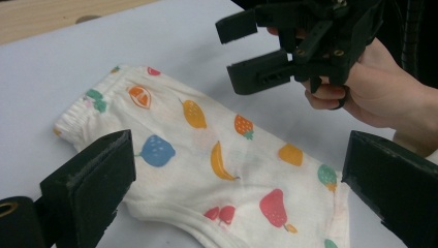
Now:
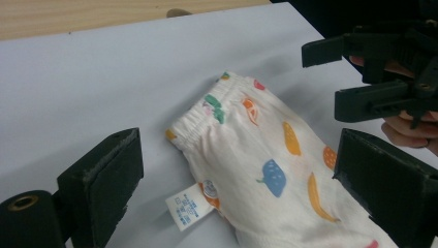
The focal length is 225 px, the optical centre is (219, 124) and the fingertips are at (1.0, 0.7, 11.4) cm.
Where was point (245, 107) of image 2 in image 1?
[130, 94]
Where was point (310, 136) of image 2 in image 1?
[219, 109]
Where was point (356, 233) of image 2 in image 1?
[253, 185]
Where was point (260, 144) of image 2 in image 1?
[145, 123]
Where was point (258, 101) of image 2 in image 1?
[150, 86]
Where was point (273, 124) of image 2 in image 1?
[170, 104]
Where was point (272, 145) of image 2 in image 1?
[170, 123]
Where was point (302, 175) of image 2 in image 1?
[207, 145]
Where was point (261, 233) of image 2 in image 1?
[137, 199]
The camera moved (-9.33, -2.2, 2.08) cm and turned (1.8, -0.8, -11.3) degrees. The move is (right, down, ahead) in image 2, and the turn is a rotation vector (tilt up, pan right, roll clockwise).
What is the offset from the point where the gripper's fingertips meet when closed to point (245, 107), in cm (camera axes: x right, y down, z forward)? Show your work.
Same point in image 1: (130, 94)
Lens distortion: small
Without the rotation = (130, 94) rotated by (-1.8, 0.8, 11.3) degrees = (141, 85)
Parallax in x = 141 - 245 = -104 px
Pixels from centre = 141 - 219 = -78 px
Depth = (focal length * move right - pixels from centre * move ahead) / parallax = (225 * (-9.33) - (-78) * 2.08) / (-104) = (-2099.25 - (-162.24)) / (-104) = -1937.01 / (-104) = 18.6 cm
Right of the camera = (x - centre x) * depth / focal length = (245 - 219) * 18.6 / 225 = 2.1 cm
Down from the camera = (y - centre y) * depth / focal length = (107 - 124) * 18.6 / 225 = -1.4 cm
From the fingertips = (right, down, depth) - fingertips = (2.1, -1.4, 18.6) - (1.0, 0.7, 11.4) = (1.1, -2.1, 7.2) cm
Would closing now pinch that exact spot? no
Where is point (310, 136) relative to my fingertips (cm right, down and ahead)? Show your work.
Same point in image 1: (219, 109)
Lens distortion: small
Without the rotation = (219, 109) rotated by (-1.8, 0.8, 11.3) degrees = (224, 117)
Parallax in x = 224 - 310 = -86 px
Pixels from centre = 224 - 219 = 5 px
Depth = (focal length * move right - pixels from centre * move ahead) / parallax = (225 * (-9.33) - 5 * 2.08) / (-86) = (-2099.25 - 10.4) / (-86) = -2109.65 / (-86) = 24.5 cm
Right of the camera = (x - centre x) * depth / focal length = (310 - 219) * 24.5 / 225 = 9.9 cm
Down from the camera = (y - centre y) * depth / focal length = (136 - 124) * 24.5 / 225 = 1.3 cm
From the fingertips = (right, down, depth) - fingertips = (9.9, 1.3, 24.5) - (1.0, 0.7, 11.4) = (8.9, 0.6, 13.1) cm
Would closing now pinch that exact spot? no
